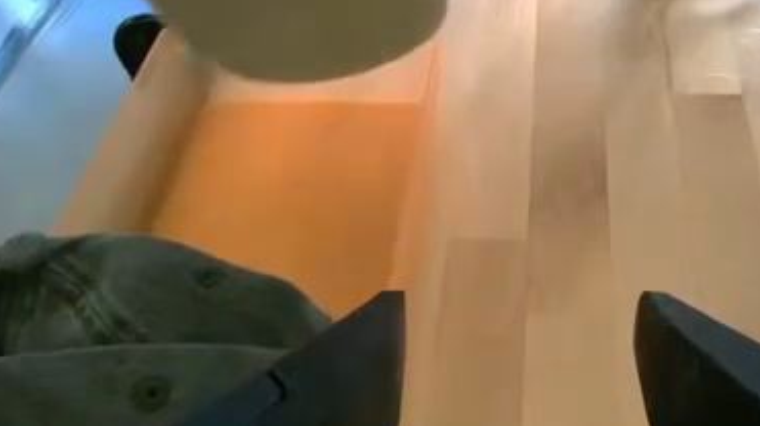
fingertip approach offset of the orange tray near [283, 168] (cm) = 32.4
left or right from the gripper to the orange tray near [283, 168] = left
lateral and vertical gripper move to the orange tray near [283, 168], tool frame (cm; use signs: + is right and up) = -12.3, -7.1
